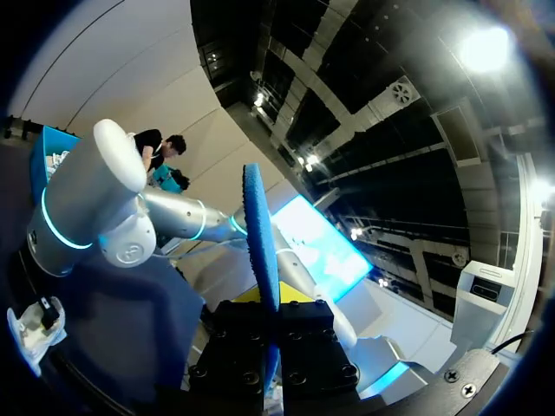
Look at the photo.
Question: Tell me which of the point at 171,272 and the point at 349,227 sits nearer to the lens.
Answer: point at 171,272

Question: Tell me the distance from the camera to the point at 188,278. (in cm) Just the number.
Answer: 195

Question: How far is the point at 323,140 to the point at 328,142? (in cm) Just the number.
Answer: 19

